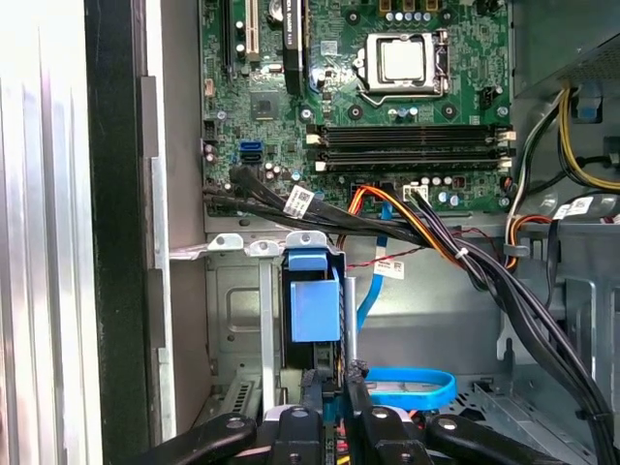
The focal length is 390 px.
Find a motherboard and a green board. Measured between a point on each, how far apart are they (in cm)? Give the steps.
Motherboard: at (334, 96), depth ≈ 30.0 cm
Green board: at (477, 38), depth ≈ 30.2 cm
Difference in the image plane ≈ 12.3 cm
Depth difference = 30.2 - 30.0 = 0.2 cm
Distance = √(difference in the image plane² + depth difference²) = √(12.3² + 0.2²) = 12.3 cm
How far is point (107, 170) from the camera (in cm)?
14.4
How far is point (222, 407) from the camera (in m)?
0.275
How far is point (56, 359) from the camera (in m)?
0.323
